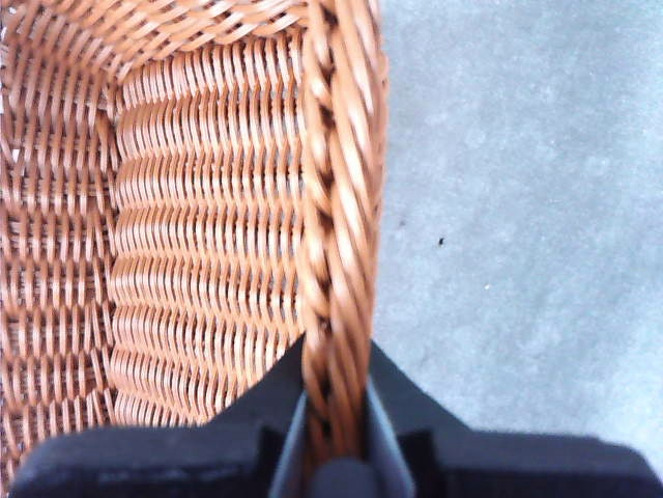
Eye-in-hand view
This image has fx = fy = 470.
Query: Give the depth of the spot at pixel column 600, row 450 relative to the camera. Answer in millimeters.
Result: Roughly 56 millimeters from the viewpoint.
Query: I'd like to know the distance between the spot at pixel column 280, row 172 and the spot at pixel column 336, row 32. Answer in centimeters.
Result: Around 10.2 centimeters, point to point.
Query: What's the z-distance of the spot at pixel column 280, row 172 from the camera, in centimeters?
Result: Approximately 19.6 centimeters.
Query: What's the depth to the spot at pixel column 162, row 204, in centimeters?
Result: I'd say 23.7 centimeters.
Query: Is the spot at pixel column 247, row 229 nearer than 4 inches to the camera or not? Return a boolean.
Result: false
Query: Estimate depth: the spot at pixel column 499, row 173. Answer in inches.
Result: Around 9.7 inches.
